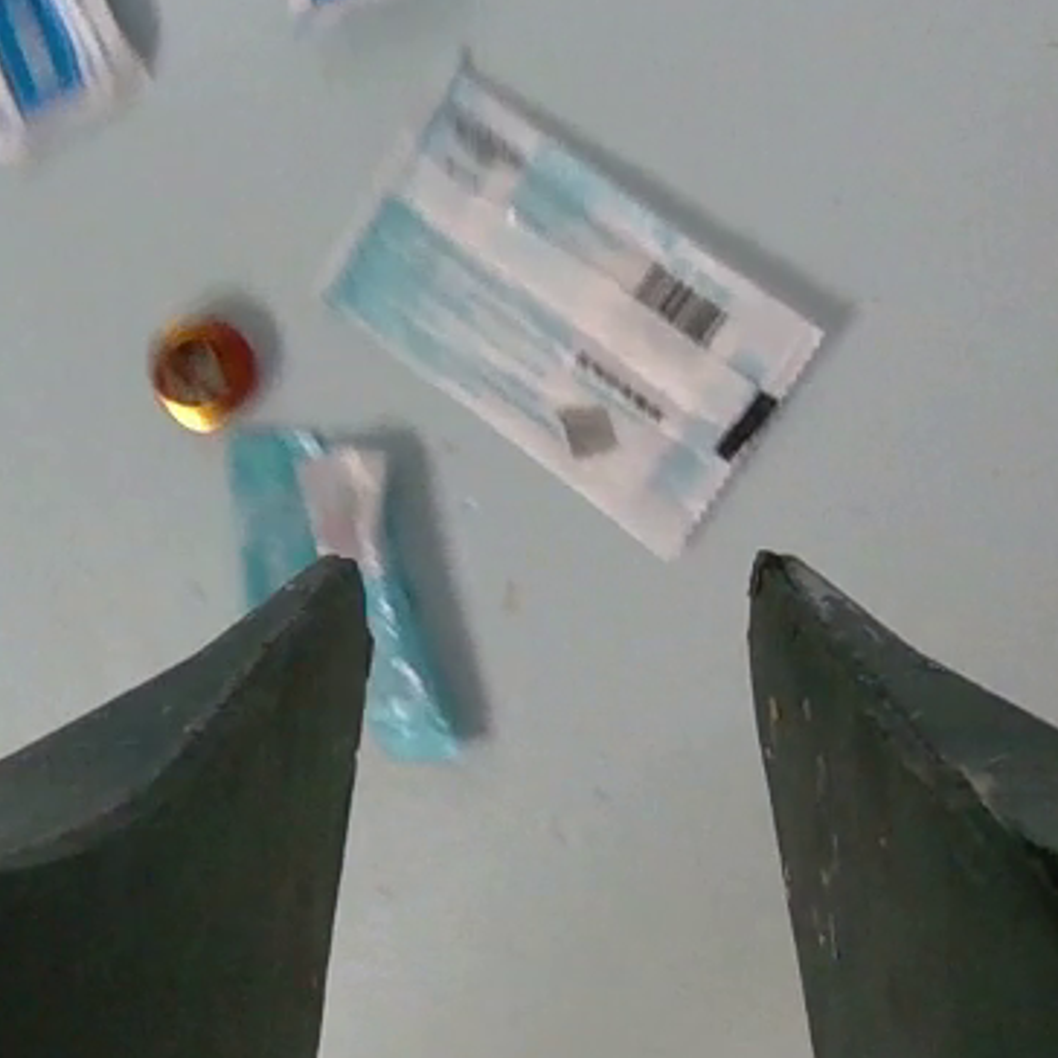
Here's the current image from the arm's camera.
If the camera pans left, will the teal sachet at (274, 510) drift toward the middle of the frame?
Yes
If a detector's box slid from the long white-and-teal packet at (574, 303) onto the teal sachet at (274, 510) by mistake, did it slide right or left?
Left
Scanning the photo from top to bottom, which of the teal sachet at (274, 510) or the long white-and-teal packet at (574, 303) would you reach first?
The long white-and-teal packet
